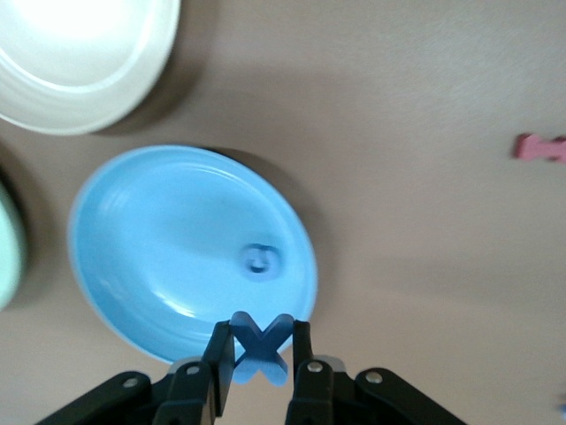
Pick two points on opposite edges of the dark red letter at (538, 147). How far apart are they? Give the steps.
True size ≈ 1.4 cm
Endpoints: (538, 158), (539, 136)
Size in the image = √((539 - 538)² + (158 - 136)²) = 22 px
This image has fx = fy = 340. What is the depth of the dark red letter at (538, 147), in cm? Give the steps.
Distance from the camera = focal length · true size / size in the image = 340 · 1.4 / 22 = 21.6 cm
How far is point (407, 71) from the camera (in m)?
0.221
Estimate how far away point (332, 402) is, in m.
0.101
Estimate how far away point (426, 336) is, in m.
0.290
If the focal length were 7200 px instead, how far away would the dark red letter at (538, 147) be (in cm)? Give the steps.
Distance from the camera = focal length · true size / size in the image = 7200 · 1.4 / 22 = 458.2 cm
